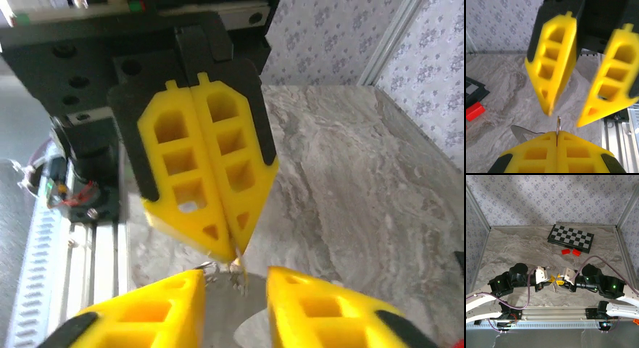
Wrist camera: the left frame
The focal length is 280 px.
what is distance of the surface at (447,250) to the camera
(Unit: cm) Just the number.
49.1
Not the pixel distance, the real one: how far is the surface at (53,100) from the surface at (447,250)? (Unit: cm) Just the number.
60.8
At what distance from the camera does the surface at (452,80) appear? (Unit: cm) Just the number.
66.4
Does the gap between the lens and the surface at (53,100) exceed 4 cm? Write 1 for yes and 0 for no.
1
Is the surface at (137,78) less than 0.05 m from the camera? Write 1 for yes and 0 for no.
0
